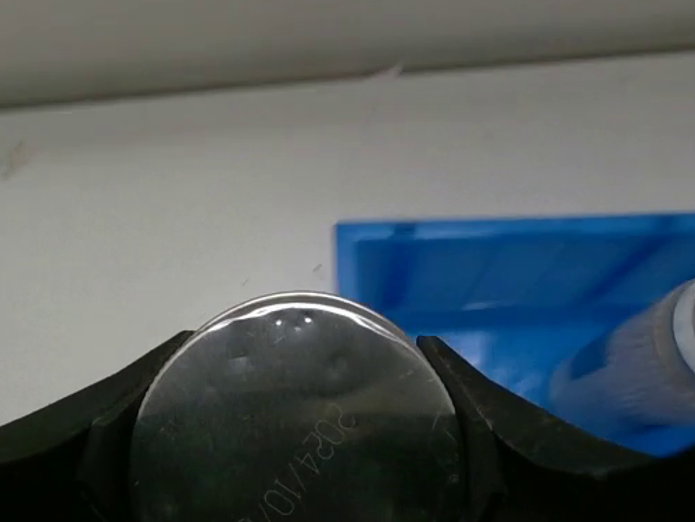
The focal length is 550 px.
For this image, determine the depth of the point at column 249, row 201. Somewhere near 0.418 m.
For the point at column 661, row 339 and the point at column 278, row 285, which is farther from the camera? Looks like the point at column 278, row 285.
How much larger is the depth of the point at column 150, row 263 than that of the point at column 78, row 407? The gap is 0.310 m.
quick q: the point at column 443, row 383 under 0.2 m from the cam? Write 1 for yes and 0 for no. 1
